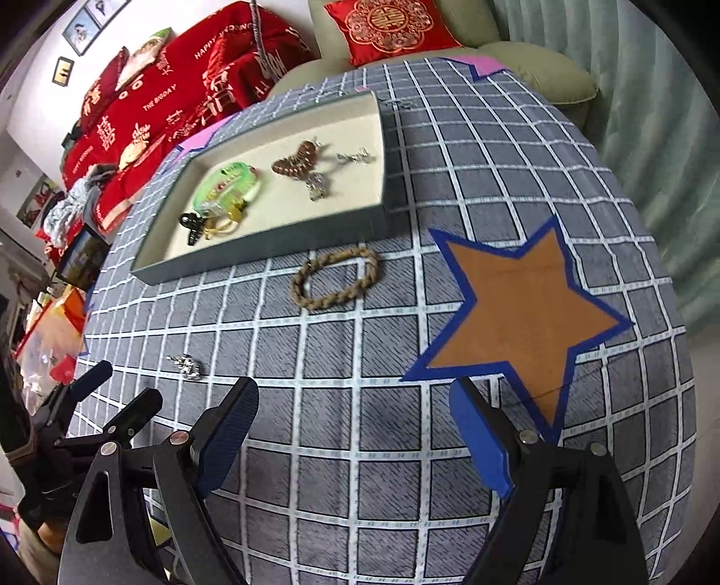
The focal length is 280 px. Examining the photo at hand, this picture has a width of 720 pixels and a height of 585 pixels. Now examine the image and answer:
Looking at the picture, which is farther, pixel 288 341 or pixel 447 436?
pixel 288 341

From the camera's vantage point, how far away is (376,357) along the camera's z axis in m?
0.162

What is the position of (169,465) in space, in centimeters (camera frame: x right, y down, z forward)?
(-5.3, 4.6, 5.8)

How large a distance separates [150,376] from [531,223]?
35.8 cm

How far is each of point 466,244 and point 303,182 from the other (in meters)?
0.163

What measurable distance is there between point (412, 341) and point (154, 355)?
24.4 cm

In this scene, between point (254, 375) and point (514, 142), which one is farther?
point (514, 142)

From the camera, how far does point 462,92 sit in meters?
0.267

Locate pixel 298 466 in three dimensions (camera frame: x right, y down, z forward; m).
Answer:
(-0.033, 0.097, 0.147)

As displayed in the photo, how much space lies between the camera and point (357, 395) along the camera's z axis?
15.5 centimetres

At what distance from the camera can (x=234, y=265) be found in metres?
0.232

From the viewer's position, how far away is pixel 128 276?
1.009ft

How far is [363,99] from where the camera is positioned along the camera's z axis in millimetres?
259

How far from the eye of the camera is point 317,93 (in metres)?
0.366

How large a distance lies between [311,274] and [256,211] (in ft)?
0.350

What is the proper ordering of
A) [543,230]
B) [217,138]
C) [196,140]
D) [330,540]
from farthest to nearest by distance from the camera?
[196,140], [217,138], [543,230], [330,540]

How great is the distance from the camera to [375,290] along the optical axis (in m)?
0.180
